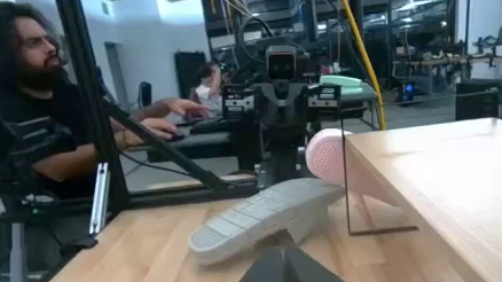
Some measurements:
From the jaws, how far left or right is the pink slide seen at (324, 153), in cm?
right by 9.1 cm

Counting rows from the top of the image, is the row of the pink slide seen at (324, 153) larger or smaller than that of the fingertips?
smaller

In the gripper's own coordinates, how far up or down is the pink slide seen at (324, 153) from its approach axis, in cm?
down by 7.6 cm

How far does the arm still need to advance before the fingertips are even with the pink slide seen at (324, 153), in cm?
42.3 cm

